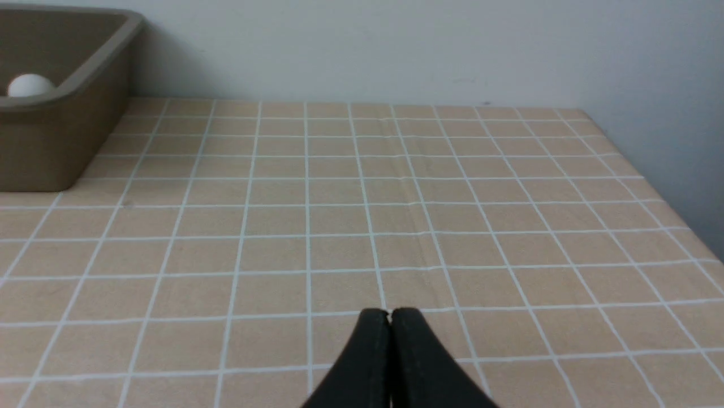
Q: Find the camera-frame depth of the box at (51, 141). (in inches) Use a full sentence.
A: From where the picture was taken, the box at (51, 141) is about 14.5 inches away.
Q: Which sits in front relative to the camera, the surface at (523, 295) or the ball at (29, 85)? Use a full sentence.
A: Looking at the surface at (523, 295) and the ball at (29, 85), the camera sits closer to the surface at (523, 295).
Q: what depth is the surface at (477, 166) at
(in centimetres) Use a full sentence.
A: The surface at (477, 166) appears at a camera distance of 47.7 centimetres.
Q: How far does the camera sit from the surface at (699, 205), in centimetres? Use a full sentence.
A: The surface at (699, 205) sits 69.7 centimetres from the camera.
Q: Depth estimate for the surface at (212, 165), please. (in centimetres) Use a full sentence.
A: The distance from the camera to the surface at (212, 165) is 45.3 centimetres.
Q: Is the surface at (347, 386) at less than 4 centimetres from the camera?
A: No.
